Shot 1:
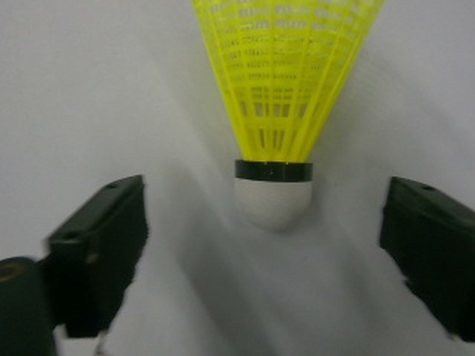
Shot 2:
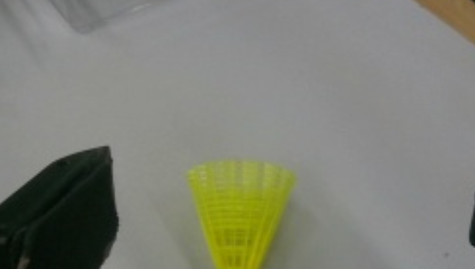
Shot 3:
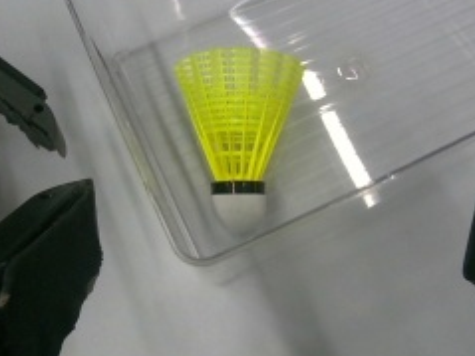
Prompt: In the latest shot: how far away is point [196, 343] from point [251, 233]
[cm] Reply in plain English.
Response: Around 6 cm, point to point.

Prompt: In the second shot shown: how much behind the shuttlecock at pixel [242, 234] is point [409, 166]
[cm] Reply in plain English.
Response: Roughly 8 cm farther from the camera.

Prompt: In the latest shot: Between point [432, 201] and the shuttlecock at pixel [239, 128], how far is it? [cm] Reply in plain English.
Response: They're about 11 cm apart.

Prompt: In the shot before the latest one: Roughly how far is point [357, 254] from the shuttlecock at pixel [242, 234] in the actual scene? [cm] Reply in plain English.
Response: That's roughly 8 cm.

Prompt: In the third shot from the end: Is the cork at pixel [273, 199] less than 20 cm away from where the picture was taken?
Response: Yes

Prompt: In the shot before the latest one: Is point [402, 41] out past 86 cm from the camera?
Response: No

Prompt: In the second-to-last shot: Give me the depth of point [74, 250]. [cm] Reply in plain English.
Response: I'd say 8 cm.

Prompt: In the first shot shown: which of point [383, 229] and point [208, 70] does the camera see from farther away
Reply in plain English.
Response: I think point [208, 70].

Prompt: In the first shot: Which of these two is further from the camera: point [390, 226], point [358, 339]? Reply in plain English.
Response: Point [358, 339], I'd say.

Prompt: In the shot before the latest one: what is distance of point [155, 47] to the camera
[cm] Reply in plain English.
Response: Looks like 35 cm.

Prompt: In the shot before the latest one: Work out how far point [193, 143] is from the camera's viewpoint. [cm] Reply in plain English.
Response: Estimated at 30 cm.

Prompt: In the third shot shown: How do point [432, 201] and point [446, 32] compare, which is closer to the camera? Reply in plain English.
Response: Point [432, 201] is closest.

